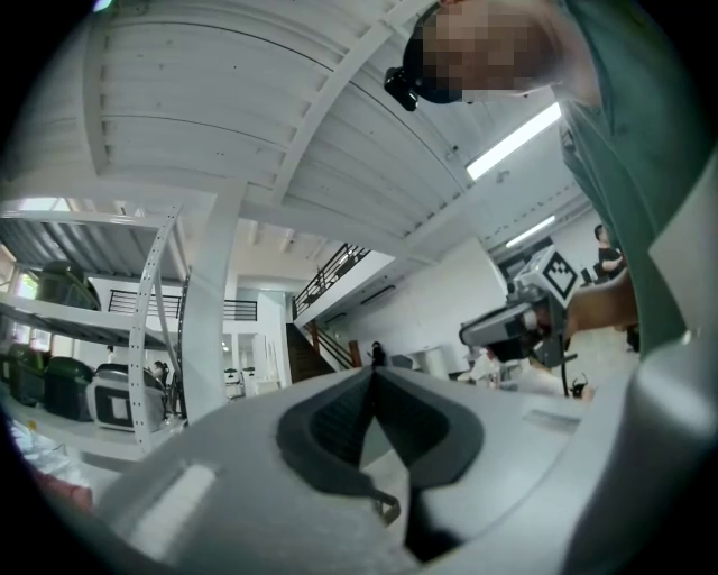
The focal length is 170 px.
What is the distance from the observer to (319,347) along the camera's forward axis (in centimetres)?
500.5

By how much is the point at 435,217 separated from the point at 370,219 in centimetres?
101.9

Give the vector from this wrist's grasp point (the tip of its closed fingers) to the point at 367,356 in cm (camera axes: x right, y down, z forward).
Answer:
(-2.5, 212.9, 495.3)

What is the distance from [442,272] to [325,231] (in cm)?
277.9

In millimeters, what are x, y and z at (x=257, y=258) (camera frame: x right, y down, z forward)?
(-4798, -1212, 6561)

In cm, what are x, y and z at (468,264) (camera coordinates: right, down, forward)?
(208.0, -46.2, 320.9)

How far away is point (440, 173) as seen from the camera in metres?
1.70

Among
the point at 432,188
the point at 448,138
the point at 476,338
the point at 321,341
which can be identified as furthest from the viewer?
the point at 321,341

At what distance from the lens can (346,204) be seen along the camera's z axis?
75.34 inches

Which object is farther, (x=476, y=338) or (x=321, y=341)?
(x=321, y=341)

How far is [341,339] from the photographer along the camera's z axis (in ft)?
19.74

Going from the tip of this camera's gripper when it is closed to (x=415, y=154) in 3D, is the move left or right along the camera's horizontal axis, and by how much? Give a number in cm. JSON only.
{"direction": "right", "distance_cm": 47.8}

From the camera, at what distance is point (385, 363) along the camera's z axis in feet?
14.85

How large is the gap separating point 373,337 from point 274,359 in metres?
2.85

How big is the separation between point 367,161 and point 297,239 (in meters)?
6.15

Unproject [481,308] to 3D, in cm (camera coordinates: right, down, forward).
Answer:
(222.2, 42.2, 294.5)

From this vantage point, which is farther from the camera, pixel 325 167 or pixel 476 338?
pixel 325 167

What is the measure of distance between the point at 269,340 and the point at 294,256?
5.24 metres

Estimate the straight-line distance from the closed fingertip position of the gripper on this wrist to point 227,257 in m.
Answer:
1.33

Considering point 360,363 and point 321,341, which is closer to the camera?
point 360,363

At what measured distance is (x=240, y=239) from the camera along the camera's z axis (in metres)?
5.97

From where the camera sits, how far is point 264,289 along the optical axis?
727.0 centimetres

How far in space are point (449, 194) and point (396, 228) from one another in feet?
3.00

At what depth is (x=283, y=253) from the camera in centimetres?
735.6

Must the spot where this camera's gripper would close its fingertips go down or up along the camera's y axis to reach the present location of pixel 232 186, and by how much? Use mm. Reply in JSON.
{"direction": "up", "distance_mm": 953}

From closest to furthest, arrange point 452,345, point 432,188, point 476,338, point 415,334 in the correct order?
point 476,338 < point 432,188 < point 452,345 < point 415,334

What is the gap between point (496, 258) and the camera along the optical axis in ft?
14.90
